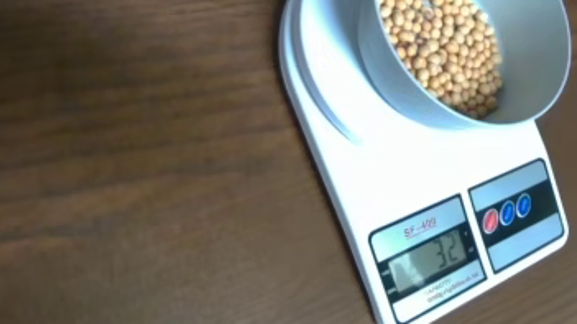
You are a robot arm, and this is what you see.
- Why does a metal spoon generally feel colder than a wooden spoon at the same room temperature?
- Metal conducts heat away from the hand more quickly than wood does.
- From the camera, how far is the display @ x=436, y=254?
- Approximately 29.6 cm.
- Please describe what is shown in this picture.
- A white digital kitchen scale rests on a dark brown wood-grain surface, with a pale round container of small tan beans or seeds on top of it.
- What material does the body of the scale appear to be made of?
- The body of the scale appears to be made of white plastic.
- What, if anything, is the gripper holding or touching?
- No gripper is visible.
- The spot at x=563, y=28 from the spot at x=13, y=170, distance?
- Approximately 28.4 cm.
- The spot at x=156, y=186 and the display @ x=436, y=254: distance?
- Approximately 15.5 cm.
- Depth of the spot at x=130, y=132 from the viewer?
- Approximately 28.5 cm.
